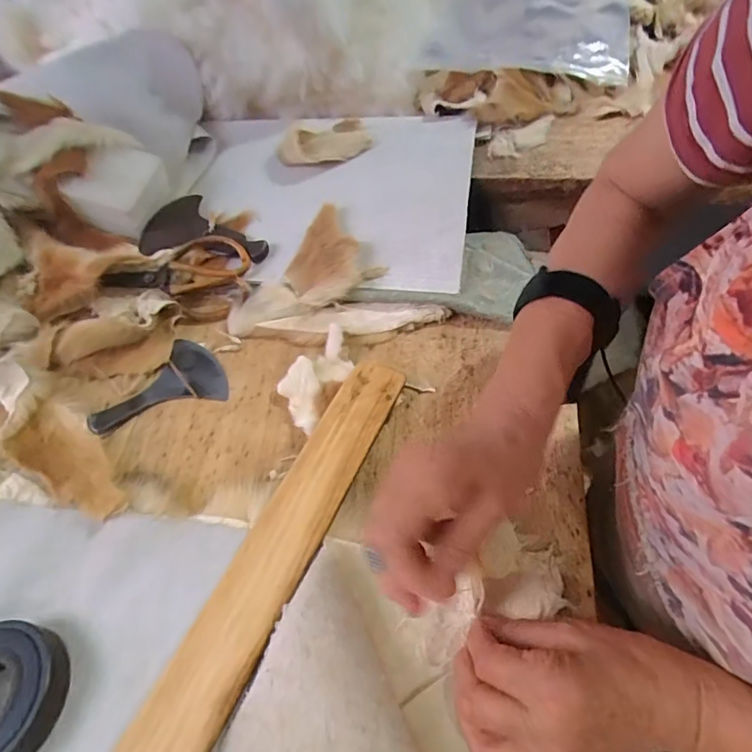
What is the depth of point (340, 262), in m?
0.519
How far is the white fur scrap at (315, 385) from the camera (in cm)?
45.9
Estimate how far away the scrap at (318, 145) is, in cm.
63.1
